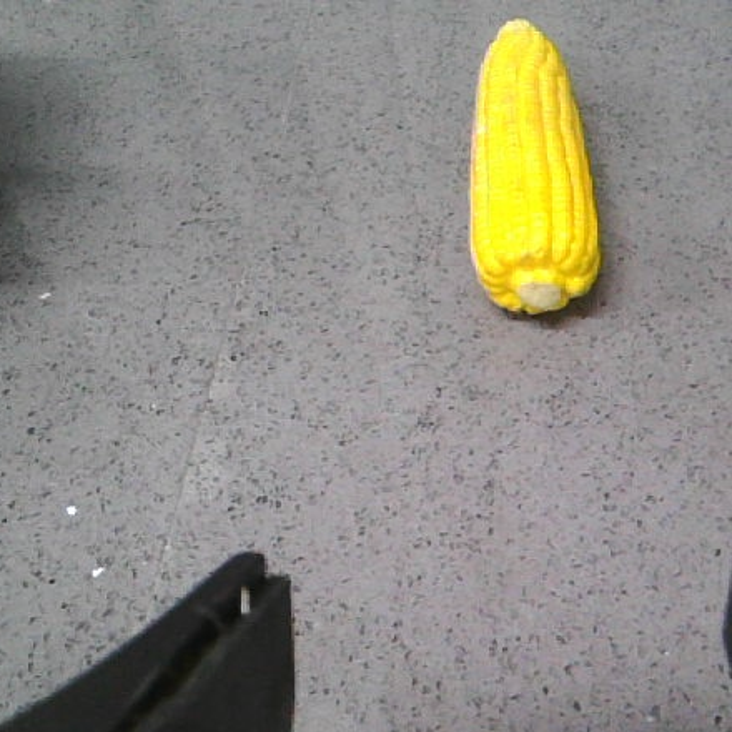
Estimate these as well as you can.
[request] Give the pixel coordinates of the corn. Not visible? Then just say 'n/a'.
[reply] (531, 167)
